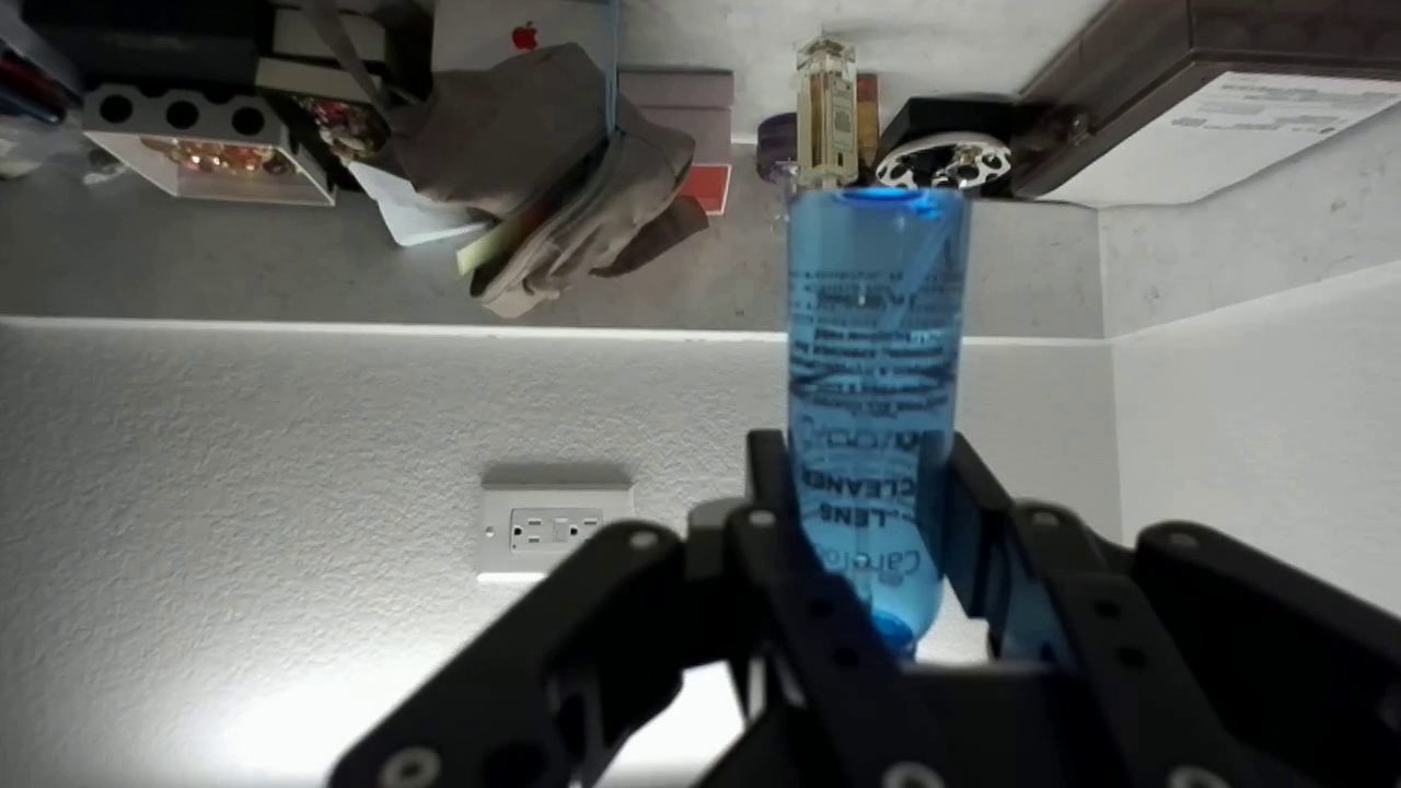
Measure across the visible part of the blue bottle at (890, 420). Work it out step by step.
Physical size ~ 3.0 cm
Edges: (789, 416), (954, 424)
Size in the image = sqrt((954 - 789)**2 + (424 - 416)**2) = 165 px
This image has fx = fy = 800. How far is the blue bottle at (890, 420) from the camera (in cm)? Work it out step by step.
Distance = focal length * physical size / size in the image = 800 * 3.0 / 165 = 14.5 cm
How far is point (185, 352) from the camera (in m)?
0.59
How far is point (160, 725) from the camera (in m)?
0.56
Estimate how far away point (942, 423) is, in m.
0.14
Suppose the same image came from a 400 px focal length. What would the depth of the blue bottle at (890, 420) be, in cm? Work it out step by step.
Distance = focal length * physical size / size in the image = 400 * 3.0 / 165 = 7.3 cm
